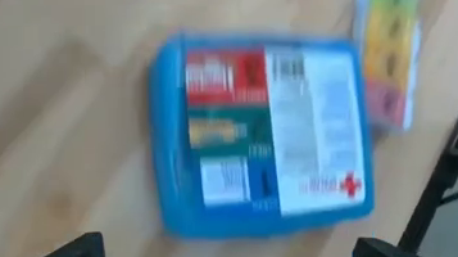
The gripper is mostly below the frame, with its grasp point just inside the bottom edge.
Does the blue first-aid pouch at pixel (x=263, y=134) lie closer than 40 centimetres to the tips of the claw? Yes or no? yes
